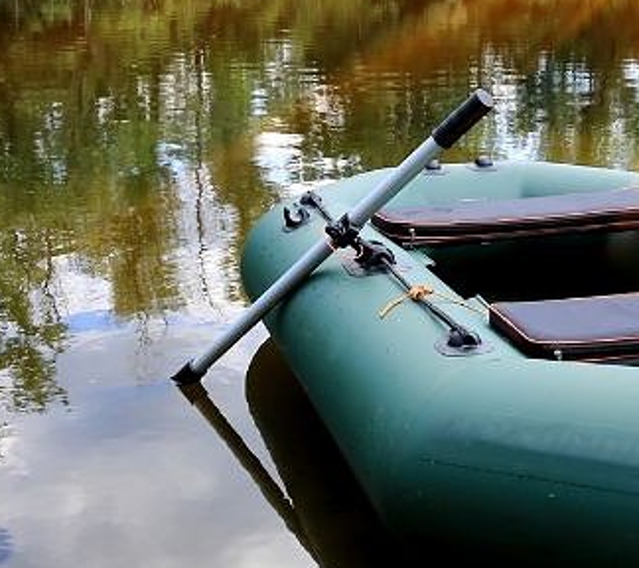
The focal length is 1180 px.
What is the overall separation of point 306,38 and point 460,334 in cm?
1189

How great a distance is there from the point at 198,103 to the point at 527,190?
5.34 metres

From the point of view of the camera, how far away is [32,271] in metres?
5.17

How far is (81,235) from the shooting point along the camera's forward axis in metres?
5.70

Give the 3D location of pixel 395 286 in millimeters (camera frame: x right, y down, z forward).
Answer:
(202, 9, 3129)

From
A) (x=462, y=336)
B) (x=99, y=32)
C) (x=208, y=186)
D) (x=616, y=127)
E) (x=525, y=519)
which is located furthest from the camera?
(x=99, y=32)

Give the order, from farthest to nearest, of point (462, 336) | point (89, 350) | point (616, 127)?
point (616, 127), point (89, 350), point (462, 336)

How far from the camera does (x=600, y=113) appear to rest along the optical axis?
924cm

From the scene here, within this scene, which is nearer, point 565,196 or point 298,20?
point 565,196

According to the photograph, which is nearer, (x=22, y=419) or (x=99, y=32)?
(x=22, y=419)

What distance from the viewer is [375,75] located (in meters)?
11.1

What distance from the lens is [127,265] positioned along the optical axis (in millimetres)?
5292

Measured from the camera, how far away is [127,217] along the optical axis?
602 centimetres

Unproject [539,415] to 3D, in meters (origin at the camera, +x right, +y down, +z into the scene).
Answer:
(0.44, 0.26, 2.34)

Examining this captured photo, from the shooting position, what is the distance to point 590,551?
221 cm

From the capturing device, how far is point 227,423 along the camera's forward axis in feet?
12.5

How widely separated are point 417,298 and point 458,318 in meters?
0.18

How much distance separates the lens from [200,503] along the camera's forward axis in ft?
10.8

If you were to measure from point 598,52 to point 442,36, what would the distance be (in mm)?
2261

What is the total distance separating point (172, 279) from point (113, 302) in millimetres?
376

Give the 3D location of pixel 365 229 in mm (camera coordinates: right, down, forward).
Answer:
(144, -166, 3650)

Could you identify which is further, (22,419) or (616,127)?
(616,127)

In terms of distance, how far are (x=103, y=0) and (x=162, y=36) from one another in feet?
17.6
